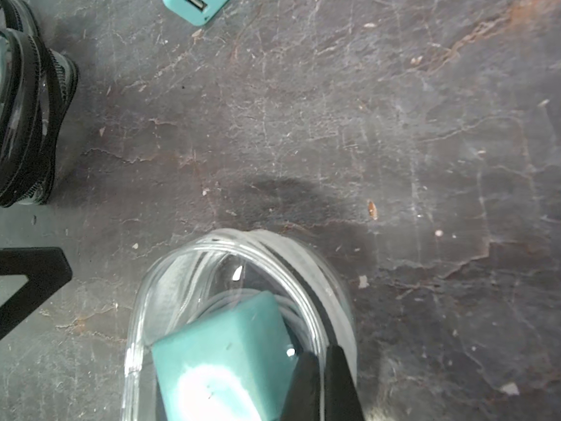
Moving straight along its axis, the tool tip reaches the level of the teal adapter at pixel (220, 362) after 0.5 cm.
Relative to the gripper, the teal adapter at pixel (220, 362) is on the left.
